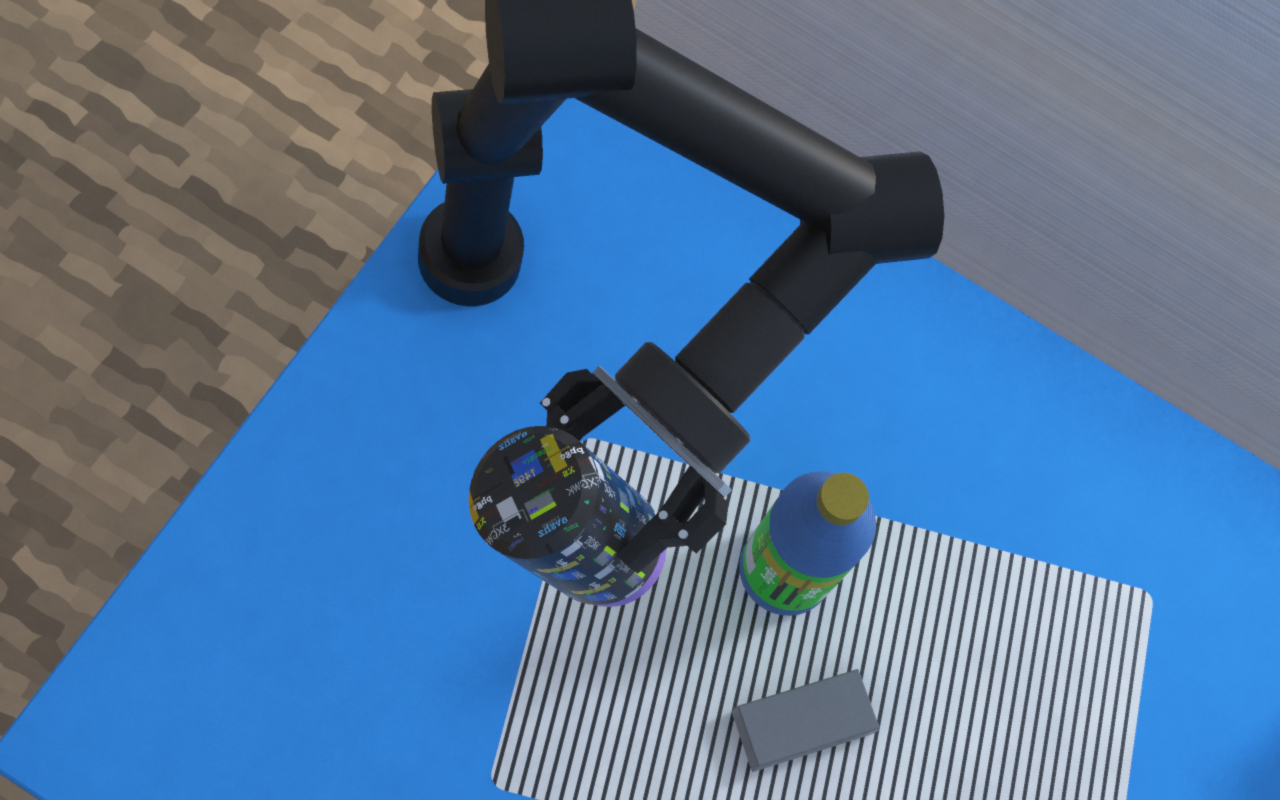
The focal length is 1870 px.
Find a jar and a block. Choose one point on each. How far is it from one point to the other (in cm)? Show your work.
Jar: pixel (561, 515), depth ≈ 91.1 cm
Block: pixel (805, 720), depth ≈ 124.2 cm
Offset across the image ≈ 21.6 cm
Depth offset = 124.2 - 91.1 = 33.1 cm
Total distance = √(offset across the image² + depth offset²) = √(21.6² + 33.1²) = 39.5 cm
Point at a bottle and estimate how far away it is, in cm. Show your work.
Position in the image: (808, 542)
Edge pixels: (771, 507), (845, 575)
Size in pixels = √((845 - 771)² + (575 - 507)²) = 100 px
True size ≈ 6.4 cm
Distance from the camera = focal length · true size / size in pixels = 1870 · 6.4 / 100 = 119.7 cm
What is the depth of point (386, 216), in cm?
237.6
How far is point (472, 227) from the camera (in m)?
1.246
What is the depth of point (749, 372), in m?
0.966
